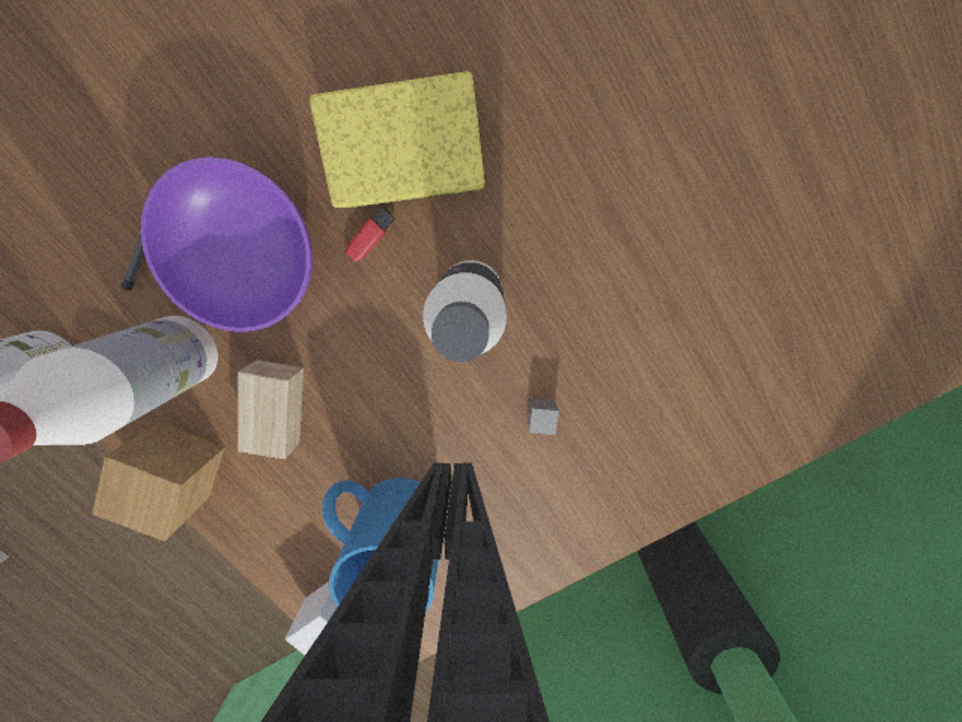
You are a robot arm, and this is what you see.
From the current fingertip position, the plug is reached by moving 7.9 centimetres to the left, 6.1 centimetres up and 22.9 centimetres forward.
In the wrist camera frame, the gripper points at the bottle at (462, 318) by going up.
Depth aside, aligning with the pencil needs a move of 26.6 centimetres to the left and 3.7 centimetres up.
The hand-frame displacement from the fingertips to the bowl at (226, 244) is 19.1 centimetres to the left, 5.4 centimetres up and 23.6 centimetres forward.
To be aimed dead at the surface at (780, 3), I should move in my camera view up.
